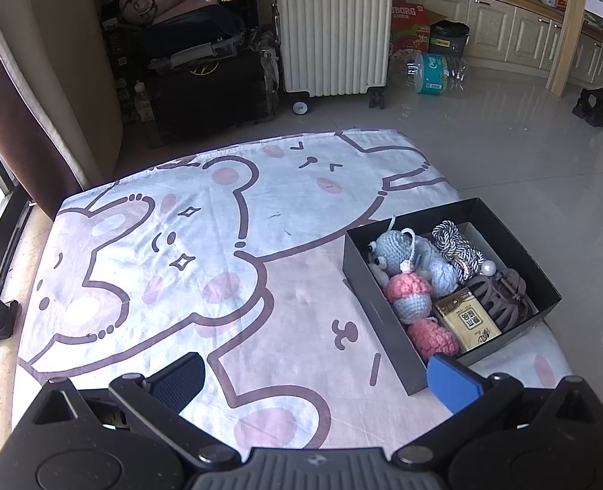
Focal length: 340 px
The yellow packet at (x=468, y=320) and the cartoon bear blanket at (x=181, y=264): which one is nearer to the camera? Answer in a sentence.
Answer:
The yellow packet is nearer the lens.
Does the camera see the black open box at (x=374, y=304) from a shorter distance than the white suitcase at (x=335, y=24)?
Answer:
Yes.
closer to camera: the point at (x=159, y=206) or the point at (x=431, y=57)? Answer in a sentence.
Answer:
The closer one is the point at (x=159, y=206).
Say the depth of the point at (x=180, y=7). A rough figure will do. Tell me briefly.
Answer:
Around 76 cm.
